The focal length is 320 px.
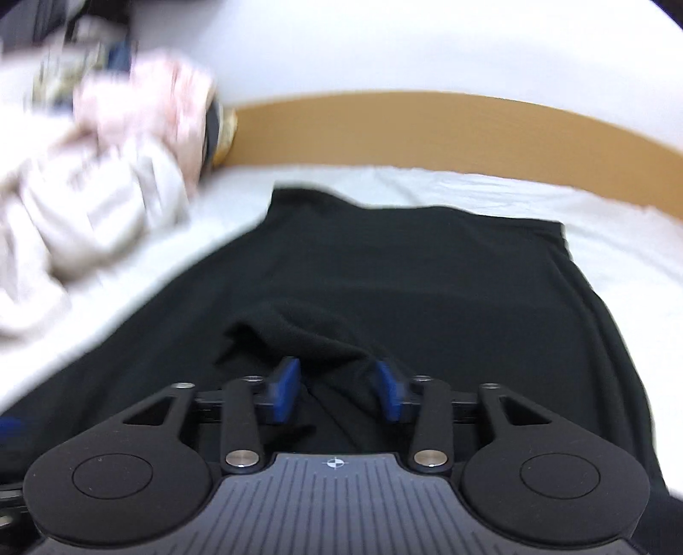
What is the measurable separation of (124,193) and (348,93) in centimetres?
62.9

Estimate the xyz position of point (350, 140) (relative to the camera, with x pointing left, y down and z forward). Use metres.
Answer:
(-0.027, -0.423, 0.829)

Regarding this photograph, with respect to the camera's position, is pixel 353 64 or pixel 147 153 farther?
pixel 353 64

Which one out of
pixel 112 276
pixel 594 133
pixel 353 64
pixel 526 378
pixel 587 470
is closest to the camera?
pixel 587 470

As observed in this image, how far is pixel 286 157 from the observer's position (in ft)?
3.054

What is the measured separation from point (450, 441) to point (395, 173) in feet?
2.549

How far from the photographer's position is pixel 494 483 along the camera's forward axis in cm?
4.7

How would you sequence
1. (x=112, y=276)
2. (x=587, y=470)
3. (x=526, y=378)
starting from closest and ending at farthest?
(x=587, y=470) < (x=526, y=378) < (x=112, y=276)

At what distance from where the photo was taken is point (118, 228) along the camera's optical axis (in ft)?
1.432

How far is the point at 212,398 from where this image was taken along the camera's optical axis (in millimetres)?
86

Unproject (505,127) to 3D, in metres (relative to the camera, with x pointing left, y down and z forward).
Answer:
(-0.413, -0.412, 0.648)

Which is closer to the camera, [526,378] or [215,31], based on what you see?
[526,378]

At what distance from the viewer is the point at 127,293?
344mm

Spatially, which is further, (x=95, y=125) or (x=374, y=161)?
(x=374, y=161)

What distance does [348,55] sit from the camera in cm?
74.2

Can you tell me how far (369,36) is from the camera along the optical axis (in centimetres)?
68.8

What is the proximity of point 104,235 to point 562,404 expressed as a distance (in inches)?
24.05

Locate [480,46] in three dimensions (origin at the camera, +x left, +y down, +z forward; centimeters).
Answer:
(-36.5, -64.3, 59.5)

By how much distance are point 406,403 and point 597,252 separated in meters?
0.490

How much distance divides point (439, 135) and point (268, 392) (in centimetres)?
81.6

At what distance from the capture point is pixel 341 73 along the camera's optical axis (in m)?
0.779

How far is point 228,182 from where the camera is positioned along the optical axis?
0.830 m

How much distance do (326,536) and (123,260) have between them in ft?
1.749
